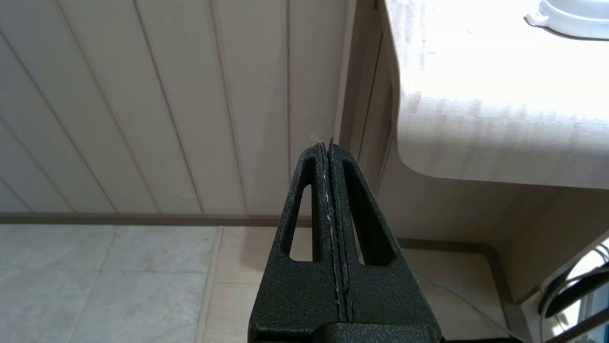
the spot at column 244, row 288 distance to camera (mm) ... 835
distance camera to the spot at column 401, row 189 (mm) ... 788
distance from the spot at column 477, row 275 to the spot at column 401, row 189 (mm) ... 319
depth of the spot at column 477, row 275 (mm) ... 878
